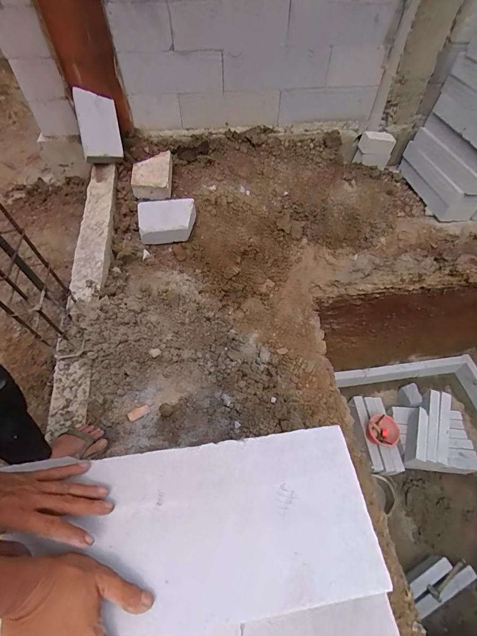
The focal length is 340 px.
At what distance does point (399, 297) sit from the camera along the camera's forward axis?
6.632 ft

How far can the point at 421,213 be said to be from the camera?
1890 mm

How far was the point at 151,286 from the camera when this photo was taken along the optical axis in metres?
1.44

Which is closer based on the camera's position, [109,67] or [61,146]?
[109,67]

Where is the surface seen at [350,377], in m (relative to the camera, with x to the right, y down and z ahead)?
(0.902, 0.476, 2.699)

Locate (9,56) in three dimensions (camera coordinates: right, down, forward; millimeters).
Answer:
(-1020, -1167, 1496)

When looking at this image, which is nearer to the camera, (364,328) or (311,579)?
(311,579)

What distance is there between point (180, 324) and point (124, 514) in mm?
991

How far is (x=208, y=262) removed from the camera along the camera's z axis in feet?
5.35

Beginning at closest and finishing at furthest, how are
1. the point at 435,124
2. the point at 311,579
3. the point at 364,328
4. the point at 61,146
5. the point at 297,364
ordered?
the point at 311,579, the point at 297,364, the point at 435,124, the point at 61,146, the point at 364,328

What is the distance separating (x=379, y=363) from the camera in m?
2.67

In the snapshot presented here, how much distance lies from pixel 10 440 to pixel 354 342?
2.10 meters

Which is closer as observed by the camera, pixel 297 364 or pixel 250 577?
pixel 250 577

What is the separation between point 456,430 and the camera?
7.929 ft

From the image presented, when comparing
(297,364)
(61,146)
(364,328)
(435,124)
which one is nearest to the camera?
(297,364)

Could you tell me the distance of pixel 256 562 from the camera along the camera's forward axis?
39.9 centimetres

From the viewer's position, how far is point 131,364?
1.18m

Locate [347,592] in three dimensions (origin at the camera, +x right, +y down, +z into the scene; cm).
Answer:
(12.5, 31.4, 38.4)

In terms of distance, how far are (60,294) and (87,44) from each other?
1178 mm

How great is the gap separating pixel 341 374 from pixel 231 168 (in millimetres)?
1745

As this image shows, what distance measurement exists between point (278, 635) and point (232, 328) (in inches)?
46.19

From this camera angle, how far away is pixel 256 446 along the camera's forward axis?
47.7 cm

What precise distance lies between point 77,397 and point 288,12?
1738 mm
